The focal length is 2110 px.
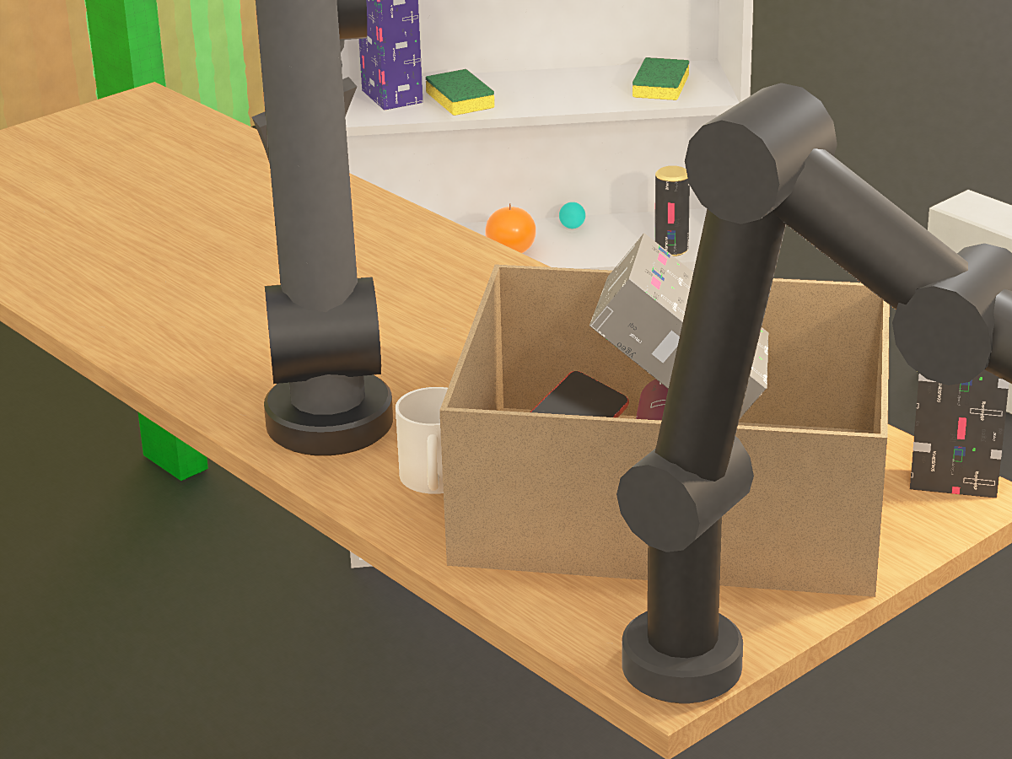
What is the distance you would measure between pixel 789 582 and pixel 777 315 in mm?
320

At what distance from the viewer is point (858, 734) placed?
10.097 feet

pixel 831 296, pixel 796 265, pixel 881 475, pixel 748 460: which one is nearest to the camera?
pixel 748 460

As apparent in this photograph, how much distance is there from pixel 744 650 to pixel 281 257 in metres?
0.62

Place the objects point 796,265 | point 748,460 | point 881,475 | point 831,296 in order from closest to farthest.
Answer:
point 748,460 < point 881,475 < point 831,296 < point 796,265

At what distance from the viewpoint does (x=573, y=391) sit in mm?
2134

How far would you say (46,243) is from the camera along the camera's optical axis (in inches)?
103.79

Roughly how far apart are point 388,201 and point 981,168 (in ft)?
8.07

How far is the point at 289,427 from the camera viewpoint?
7.102ft

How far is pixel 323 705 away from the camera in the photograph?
3.17 m

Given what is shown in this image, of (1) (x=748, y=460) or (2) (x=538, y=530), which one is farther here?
(2) (x=538, y=530)

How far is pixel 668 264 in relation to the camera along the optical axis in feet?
6.69

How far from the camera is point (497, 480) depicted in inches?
76.31

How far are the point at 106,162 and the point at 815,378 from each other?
1.14 metres

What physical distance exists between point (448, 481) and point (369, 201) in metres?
0.85

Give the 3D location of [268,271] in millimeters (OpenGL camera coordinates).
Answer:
(-287, 131, -2552)

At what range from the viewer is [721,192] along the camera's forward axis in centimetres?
155.1

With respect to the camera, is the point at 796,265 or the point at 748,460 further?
the point at 796,265

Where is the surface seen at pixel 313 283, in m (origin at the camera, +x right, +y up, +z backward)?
(-0.193, 0.096, -2.115)

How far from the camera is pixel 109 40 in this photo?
3.37 m

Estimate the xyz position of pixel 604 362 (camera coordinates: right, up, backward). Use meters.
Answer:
(0.102, 0.018, -2.197)

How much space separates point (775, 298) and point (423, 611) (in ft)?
4.54
